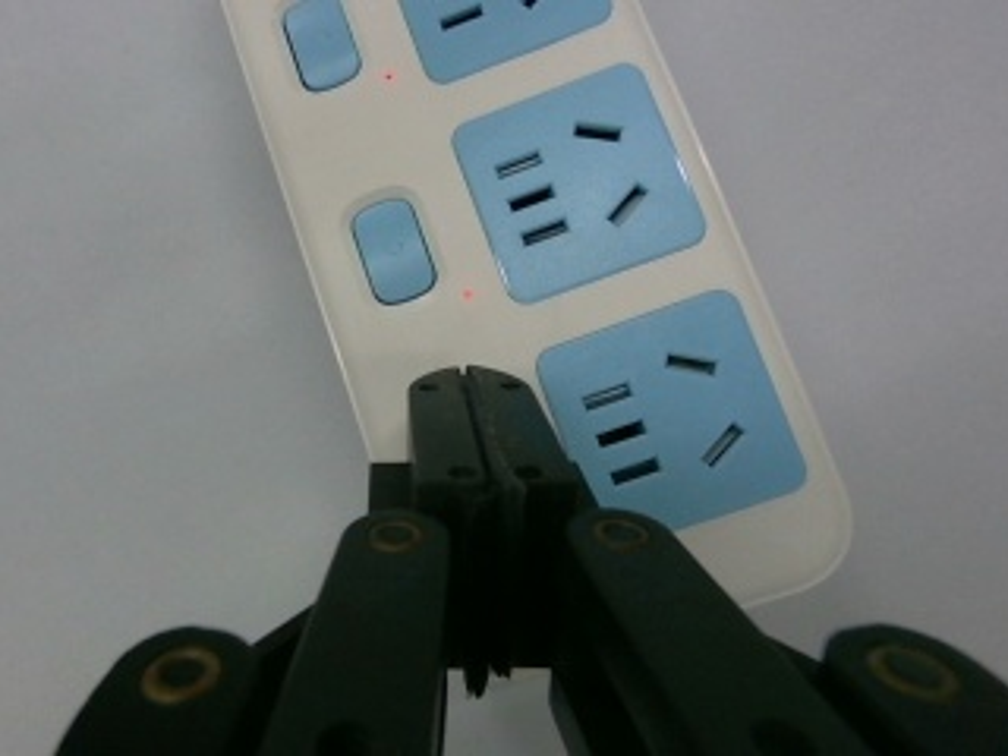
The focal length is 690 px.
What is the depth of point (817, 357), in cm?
13.6
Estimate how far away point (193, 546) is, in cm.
14.8
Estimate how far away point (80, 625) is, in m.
0.15
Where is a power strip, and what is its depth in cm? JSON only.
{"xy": [518, 237], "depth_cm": 11.6}
